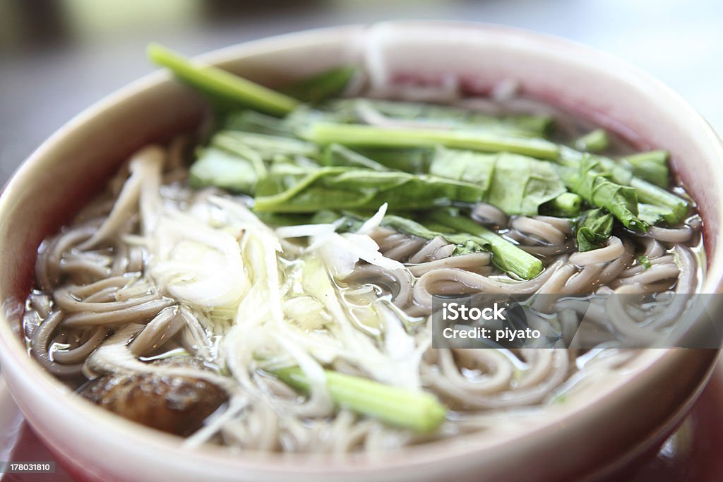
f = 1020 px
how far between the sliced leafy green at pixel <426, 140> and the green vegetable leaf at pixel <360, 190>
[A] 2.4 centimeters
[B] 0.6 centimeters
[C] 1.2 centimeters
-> A
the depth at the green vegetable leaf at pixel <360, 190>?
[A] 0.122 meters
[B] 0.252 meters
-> B
